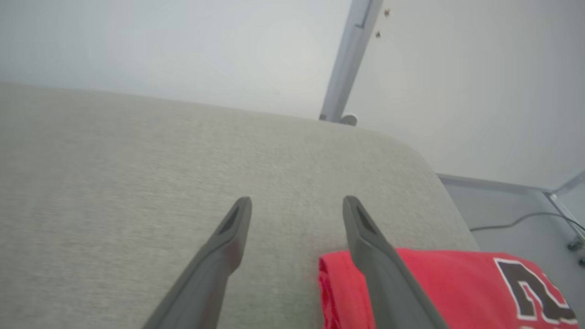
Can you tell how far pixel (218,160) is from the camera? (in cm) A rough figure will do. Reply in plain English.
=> Roughly 26cm.
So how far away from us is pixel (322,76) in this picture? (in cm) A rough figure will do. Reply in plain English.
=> Around 51cm.
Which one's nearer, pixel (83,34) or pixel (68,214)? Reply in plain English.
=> Going with pixel (68,214).
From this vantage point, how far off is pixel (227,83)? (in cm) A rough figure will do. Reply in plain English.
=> Roughly 49cm from the viewpoint.
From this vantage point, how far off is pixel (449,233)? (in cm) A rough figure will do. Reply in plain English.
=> 25cm, roughly.
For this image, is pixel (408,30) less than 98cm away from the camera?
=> Yes
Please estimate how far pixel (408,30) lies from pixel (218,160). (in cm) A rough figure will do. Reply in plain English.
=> I'd say 47cm.
